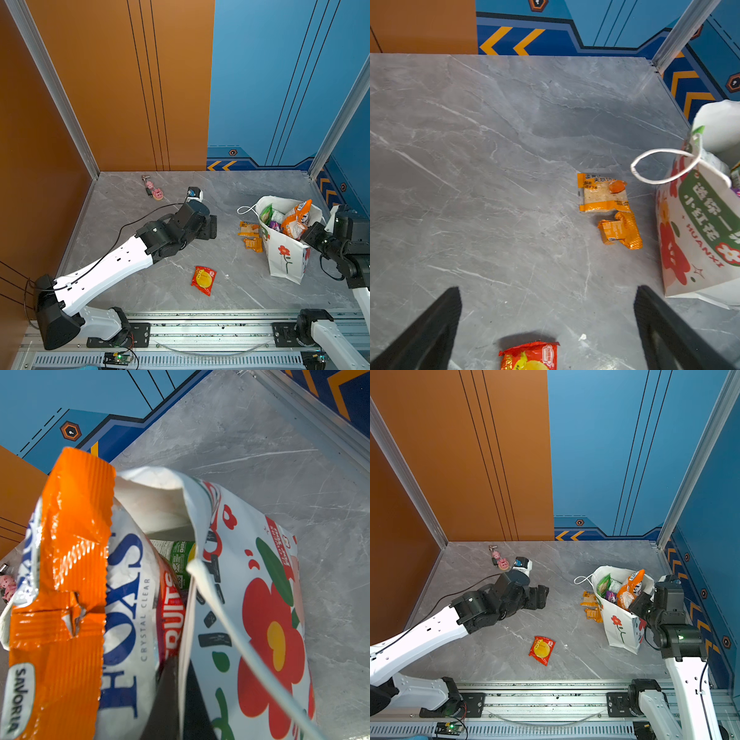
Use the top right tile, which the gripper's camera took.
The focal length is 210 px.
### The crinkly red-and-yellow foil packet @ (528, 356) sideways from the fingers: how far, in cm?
Left by 2.5 centimeters

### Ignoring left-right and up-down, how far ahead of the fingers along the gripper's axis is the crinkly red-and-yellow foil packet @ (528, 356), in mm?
91 millimeters

